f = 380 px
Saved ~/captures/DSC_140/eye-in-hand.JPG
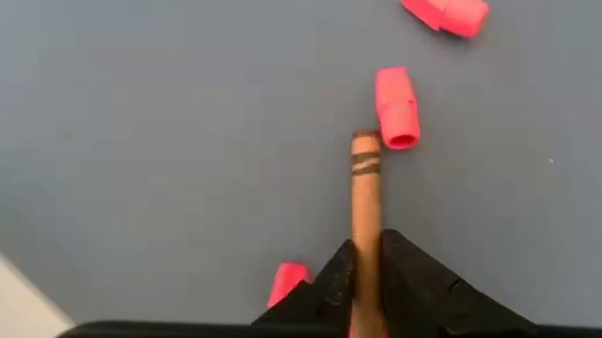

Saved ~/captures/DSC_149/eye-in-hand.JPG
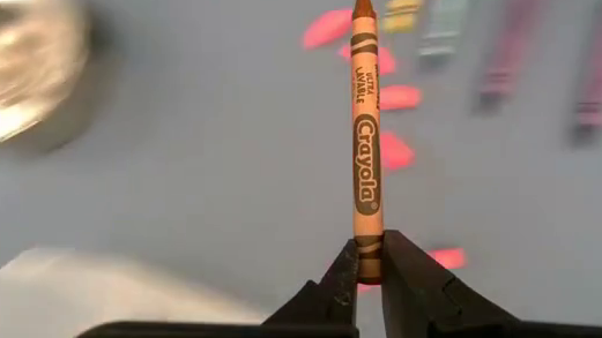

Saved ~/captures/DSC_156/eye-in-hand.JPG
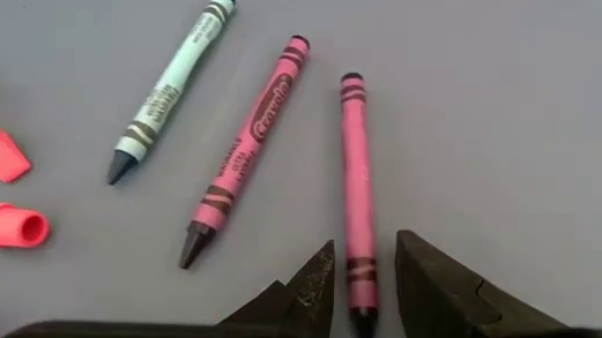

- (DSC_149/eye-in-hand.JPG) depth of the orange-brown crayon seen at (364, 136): 10.0 cm
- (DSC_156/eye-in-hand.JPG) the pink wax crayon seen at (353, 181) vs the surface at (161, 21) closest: The pink wax crayon seen at (353, 181)
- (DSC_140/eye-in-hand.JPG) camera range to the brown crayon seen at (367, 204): 10.2 cm
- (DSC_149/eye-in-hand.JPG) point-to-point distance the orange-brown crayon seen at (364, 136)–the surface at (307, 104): 14.5 cm
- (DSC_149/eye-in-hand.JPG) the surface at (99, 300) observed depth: 24.9 cm
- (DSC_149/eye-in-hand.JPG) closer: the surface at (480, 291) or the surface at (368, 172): The surface at (368, 172)
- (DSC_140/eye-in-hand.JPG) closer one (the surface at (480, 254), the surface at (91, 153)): The surface at (480, 254)
